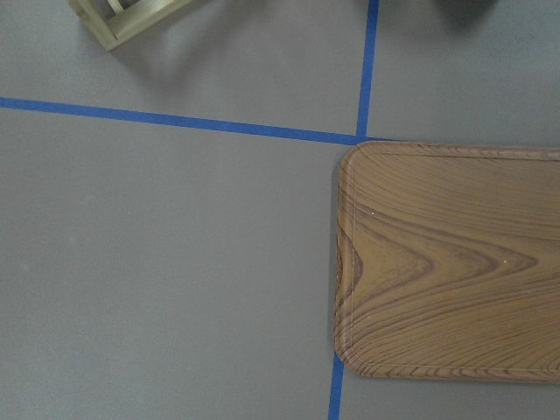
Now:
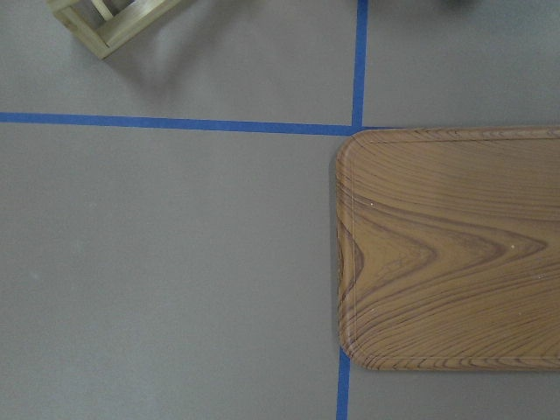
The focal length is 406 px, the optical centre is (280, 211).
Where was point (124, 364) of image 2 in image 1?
[114, 362]
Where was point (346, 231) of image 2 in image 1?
[346, 238]
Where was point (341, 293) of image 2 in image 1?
[339, 299]
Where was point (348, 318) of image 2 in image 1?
[345, 324]
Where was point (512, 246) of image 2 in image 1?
[504, 261]
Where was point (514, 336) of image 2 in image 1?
[502, 348]
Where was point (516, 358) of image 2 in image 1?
[504, 369]
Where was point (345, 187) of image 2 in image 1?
[347, 195]
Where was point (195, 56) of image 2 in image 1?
[205, 56]
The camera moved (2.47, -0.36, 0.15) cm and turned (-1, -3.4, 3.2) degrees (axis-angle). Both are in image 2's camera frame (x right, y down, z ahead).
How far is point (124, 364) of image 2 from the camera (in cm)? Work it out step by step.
Same point in image 1: (114, 362)
Lens distortion: small
Corrected for the turn = (114, 362) rotated by (1, 3.4, -3.2) degrees = (151, 359)
Parallax in x = 151 - 124 = 27 px
Pixels from centre = 151 - 280 = -129 px
Depth = (focal length * move right - pixels from centre * move ahead) / parallax = (406 * 2.47 - (-129) * 0.15) / 27 = (1002.82 - (-19.35)) / 27 = 1022.17 / 27 = 37.9 cm
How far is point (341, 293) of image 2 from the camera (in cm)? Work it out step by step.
Same point in image 1: (339, 299)
Lens distortion: small
Corrected for the turn = (339, 299) rotated by (1, 3.4, -3.2) degrees = (368, 288)
Parallax in x = 368 - 341 = 27 px
Pixels from centre = 368 - 280 = 88 px
Depth = (focal length * move right - pixels from centre * move ahead) / parallax = (406 * 2.47 - 88 * 0.15) / 27 = (1002.82 - 13.2) / 27 = 989.62 / 27 = 36.7 cm
